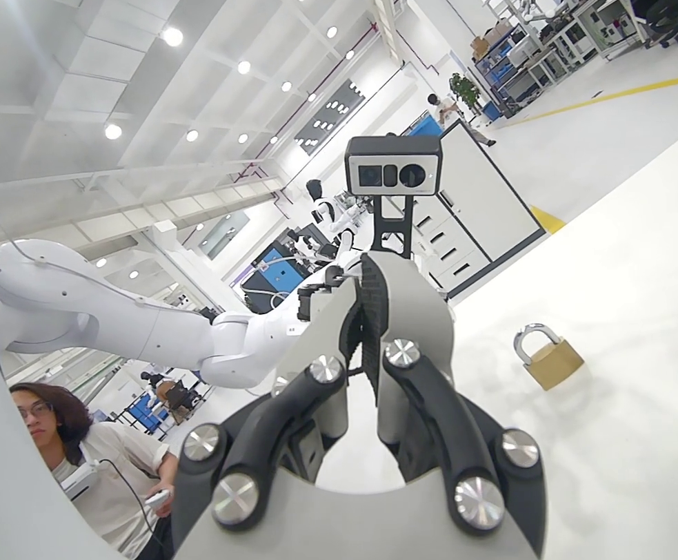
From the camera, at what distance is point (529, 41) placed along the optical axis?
4918 millimetres

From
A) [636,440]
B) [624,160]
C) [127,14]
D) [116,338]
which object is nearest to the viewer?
[636,440]

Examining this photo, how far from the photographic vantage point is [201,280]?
16.310 feet

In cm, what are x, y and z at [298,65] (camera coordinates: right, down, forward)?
(-68.7, -384.0, 577.2)

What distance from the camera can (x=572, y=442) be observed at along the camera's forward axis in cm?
24.4

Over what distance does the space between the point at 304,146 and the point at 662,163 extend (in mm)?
6352

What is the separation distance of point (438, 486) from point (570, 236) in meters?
0.54

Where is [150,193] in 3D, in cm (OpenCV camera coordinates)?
(-300.7, -139.0, 524.7)

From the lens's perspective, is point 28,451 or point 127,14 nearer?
point 28,451

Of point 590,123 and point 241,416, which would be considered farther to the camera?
point 590,123

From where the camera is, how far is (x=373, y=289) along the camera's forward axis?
4.55 inches

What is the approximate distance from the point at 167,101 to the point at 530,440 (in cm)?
529.1

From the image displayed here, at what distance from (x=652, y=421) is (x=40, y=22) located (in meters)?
4.10

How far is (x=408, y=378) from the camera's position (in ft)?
0.27

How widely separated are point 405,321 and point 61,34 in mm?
4116

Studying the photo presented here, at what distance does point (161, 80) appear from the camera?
3.74m

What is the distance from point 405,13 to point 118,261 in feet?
21.98

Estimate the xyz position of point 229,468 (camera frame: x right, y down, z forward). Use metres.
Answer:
(-0.021, 0.037, 0.064)

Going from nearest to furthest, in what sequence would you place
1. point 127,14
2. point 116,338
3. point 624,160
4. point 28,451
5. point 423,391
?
point 423,391 → point 28,451 → point 116,338 → point 624,160 → point 127,14

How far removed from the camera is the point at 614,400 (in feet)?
0.80

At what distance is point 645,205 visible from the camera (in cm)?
39.1

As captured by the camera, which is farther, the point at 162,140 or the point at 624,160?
the point at 162,140

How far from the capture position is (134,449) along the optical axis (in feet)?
4.03
